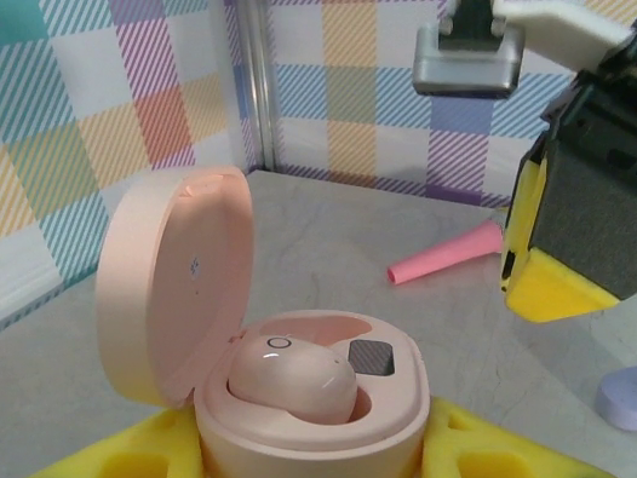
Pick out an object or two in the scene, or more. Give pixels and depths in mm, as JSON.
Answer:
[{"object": "pink charging case", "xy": [317, 427], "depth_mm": 65}, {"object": "pink cone", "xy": [445, 255], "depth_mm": 517}]

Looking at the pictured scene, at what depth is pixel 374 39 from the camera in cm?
70.7

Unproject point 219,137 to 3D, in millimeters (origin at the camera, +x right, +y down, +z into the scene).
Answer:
(-161, -165, 776)

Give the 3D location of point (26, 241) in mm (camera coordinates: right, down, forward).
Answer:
(-321, 3, 513)

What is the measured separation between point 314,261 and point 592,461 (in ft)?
1.09

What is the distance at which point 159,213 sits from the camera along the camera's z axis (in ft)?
0.21

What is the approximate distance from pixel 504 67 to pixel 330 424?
6.18 inches

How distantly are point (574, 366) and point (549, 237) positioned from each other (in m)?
0.29

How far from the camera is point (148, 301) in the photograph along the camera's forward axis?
61 millimetres

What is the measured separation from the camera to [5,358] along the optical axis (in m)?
0.44

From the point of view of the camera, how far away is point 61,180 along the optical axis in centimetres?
53.9

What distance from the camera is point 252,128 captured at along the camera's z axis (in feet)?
2.76

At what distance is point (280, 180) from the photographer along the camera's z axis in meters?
0.78

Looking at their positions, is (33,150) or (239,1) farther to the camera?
(239,1)

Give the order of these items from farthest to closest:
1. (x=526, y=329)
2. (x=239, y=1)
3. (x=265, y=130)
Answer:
(x=265, y=130), (x=239, y=1), (x=526, y=329)

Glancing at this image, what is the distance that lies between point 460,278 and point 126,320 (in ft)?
1.60

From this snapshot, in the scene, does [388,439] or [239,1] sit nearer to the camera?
[388,439]

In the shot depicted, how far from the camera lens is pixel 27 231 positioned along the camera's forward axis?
0.51m
